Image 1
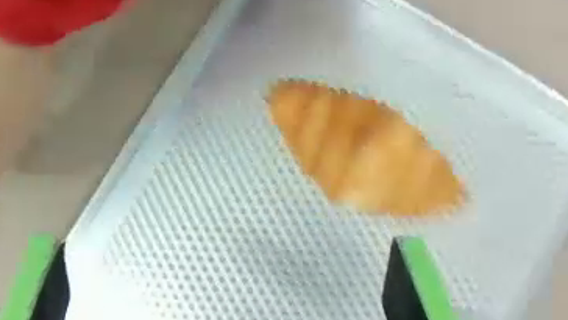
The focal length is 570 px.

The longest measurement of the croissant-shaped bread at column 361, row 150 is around 14 cm.
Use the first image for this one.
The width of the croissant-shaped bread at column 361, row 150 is 7 cm.
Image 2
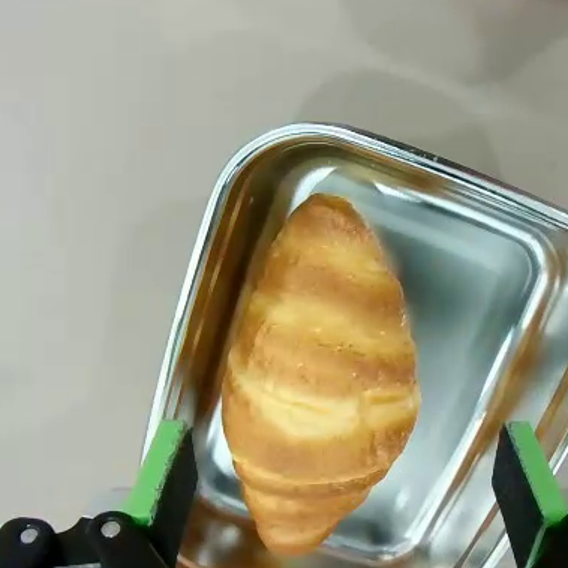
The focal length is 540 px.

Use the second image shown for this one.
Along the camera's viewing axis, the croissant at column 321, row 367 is 17 cm out.
